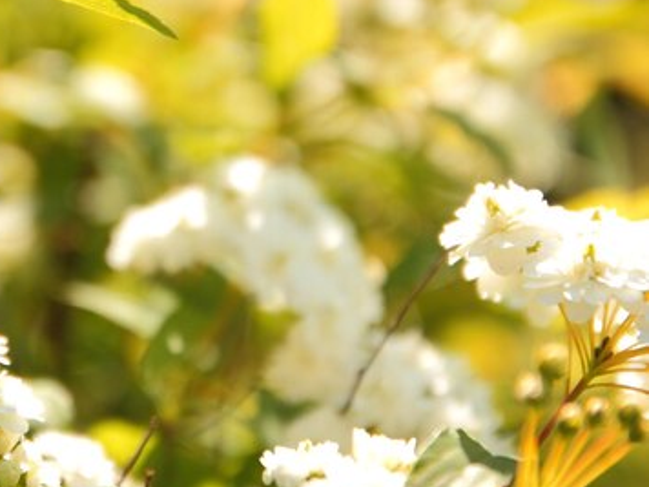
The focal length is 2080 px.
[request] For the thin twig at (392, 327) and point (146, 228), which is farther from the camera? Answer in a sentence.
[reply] That would be point (146, 228).
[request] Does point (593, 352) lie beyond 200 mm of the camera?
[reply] Yes.
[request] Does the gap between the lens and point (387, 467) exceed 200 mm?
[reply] Yes.
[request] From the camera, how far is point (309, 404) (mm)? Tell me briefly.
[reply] Looks like 381 mm.
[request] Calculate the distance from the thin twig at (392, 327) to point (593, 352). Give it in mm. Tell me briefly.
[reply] About 39 mm.
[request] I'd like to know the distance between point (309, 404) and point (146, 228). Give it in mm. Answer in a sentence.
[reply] That's roughly 47 mm.
